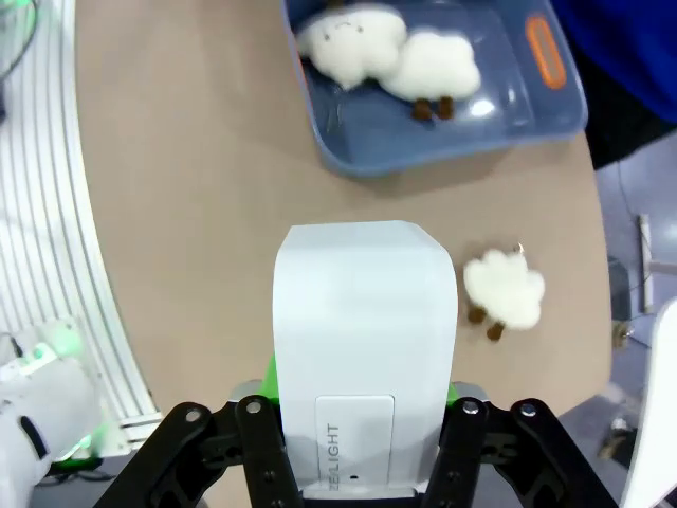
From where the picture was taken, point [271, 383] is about 11.8 cm away.
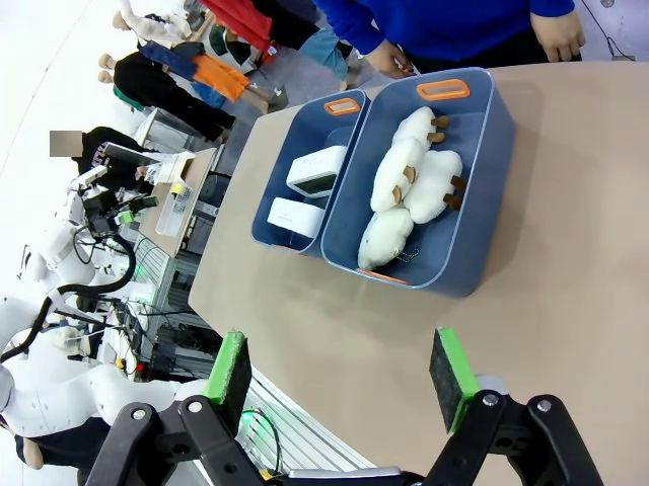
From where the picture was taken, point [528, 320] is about 35.2 cm away.
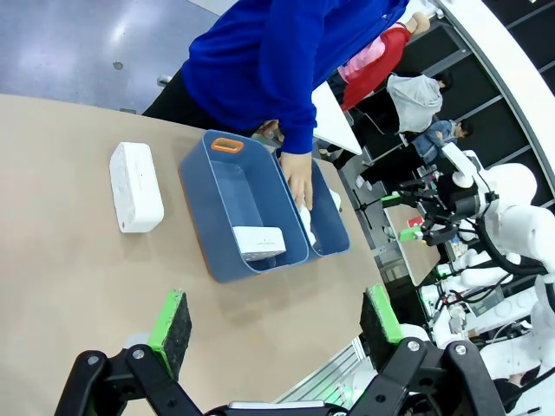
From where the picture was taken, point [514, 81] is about 299.0 cm away.
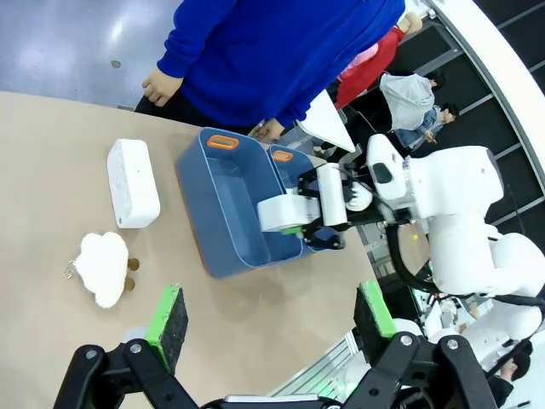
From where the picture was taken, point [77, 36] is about 145.0 cm away.
